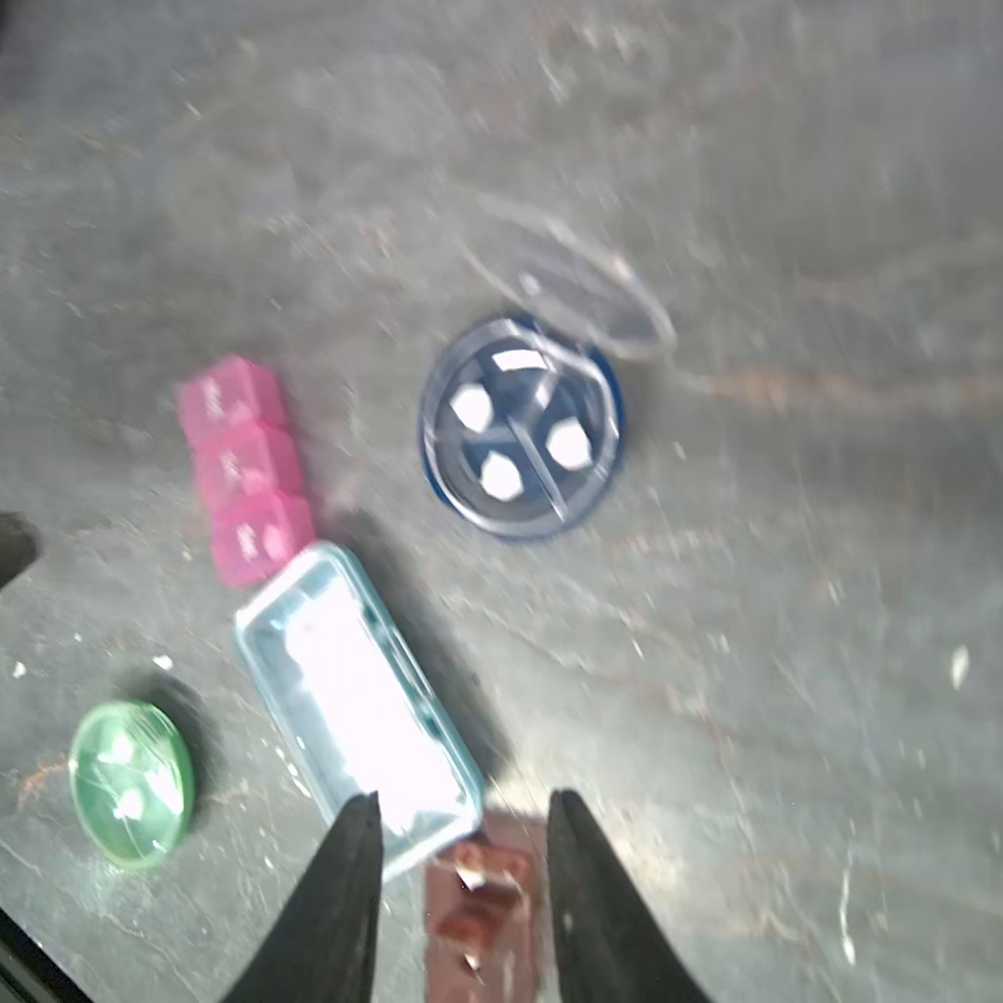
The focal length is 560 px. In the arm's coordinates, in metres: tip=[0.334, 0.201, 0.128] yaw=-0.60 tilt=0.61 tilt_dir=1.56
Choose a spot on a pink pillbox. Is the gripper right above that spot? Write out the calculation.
Pink pillbox: at (235, 394)
Spot straight below the gripper: (583, 658)
Gap right in the image ~ -0.142 m
Gap up in the image ~ 0.096 m
Image right, in the arm's axes = (cos(yaw), sin(yaw)) = (cos(-0.60), sin(-0.60)) = (0.825, -0.565)
Image up, in the arm's axes = (-sin(yaw), cos(yaw)) = (0.565, 0.825)
Move = gap right * image right + gap up * image up = -0.142 * (0.825, -0.565) + 0.096 * (0.565, 0.825) = (-0.063, 0.159) m
Target = tip + move = (0.334, 0.201) + (-0.063, 0.159) = (0.271, 0.360) m
Length of the move = sqrt((-0.063)**2 + 0.159**2) = 0.171 m
Lined up (within 0.02 m)? 0.171 >= 0.02, so no
